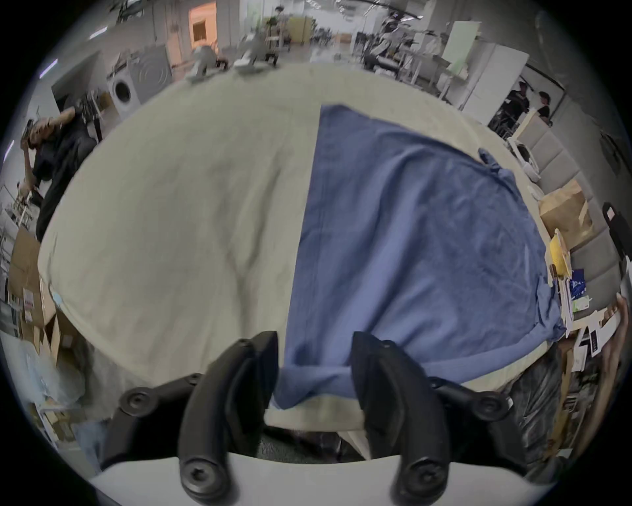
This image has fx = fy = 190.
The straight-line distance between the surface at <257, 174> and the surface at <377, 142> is 21.0 centimetres.
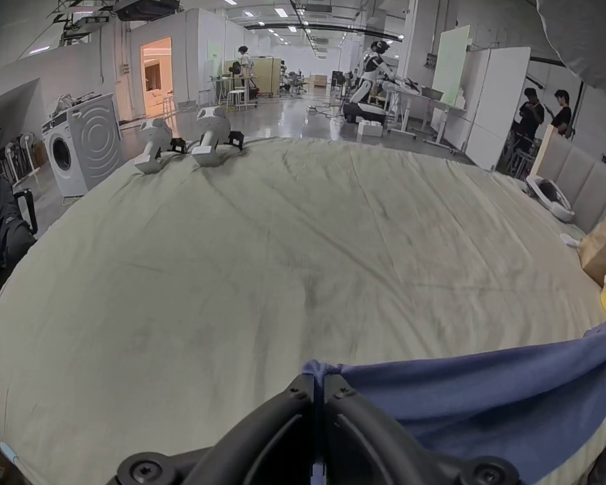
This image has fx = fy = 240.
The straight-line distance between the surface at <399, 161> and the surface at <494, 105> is 285.4 centimetres.
